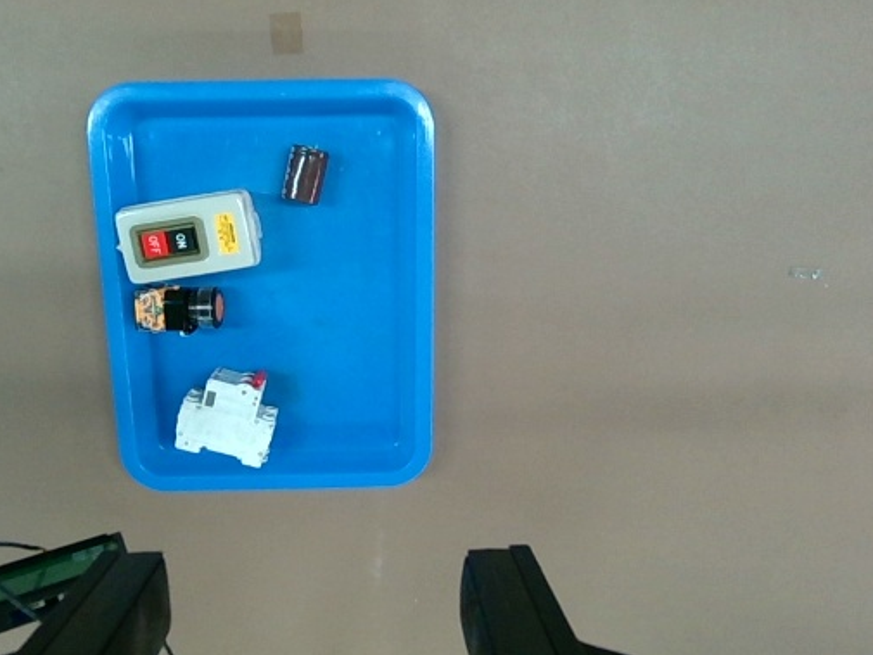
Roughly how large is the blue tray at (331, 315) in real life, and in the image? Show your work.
True size: about 33.0 cm
Edge pixels: (260, 81), (266, 487)
Size in pixels = sqrt((266 - 260)^2 + (487 - 81)^2) = 406 px
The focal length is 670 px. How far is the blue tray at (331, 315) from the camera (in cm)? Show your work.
Distance = focal length * true size / size in pixels = 670 * 33.0 / 406 = 54.5 cm
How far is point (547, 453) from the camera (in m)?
0.603
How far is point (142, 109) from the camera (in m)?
0.515
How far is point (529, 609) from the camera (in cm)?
13.8
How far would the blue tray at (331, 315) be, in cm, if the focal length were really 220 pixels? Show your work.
Distance = focal length * true size / size in pixels = 220 * 33.0 / 406 = 17.9 cm
